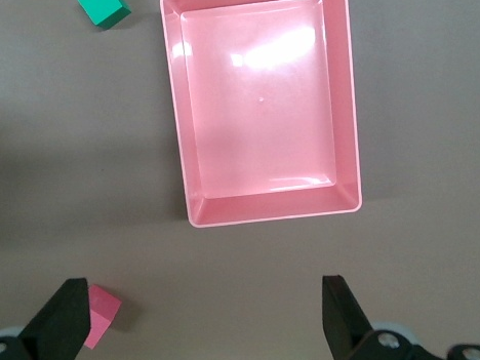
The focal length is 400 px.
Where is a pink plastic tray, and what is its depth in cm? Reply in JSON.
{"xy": [261, 65], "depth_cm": 61.4}
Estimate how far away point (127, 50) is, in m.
0.617
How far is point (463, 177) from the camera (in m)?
0.633
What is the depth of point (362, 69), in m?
0.612
